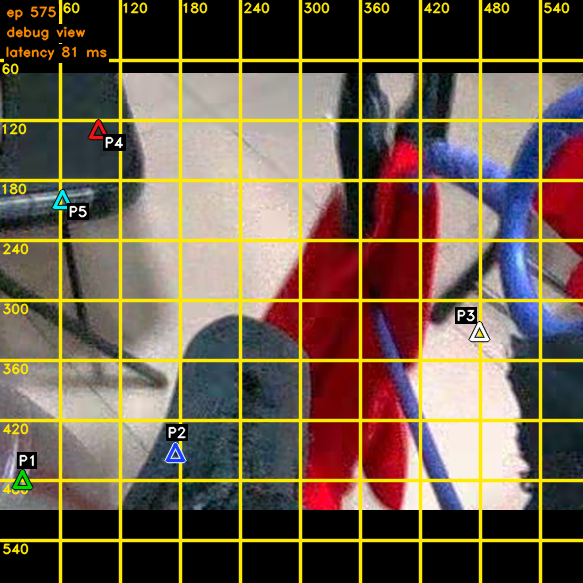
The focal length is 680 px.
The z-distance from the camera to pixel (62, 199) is 769 mm.
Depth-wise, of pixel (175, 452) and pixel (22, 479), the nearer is pixel (175, 452).
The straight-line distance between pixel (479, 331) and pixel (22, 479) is 914 mm.
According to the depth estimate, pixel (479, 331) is 1199 mm from the camera.
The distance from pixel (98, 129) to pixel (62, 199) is 115 mm.
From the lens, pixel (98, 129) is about 834 mm away.
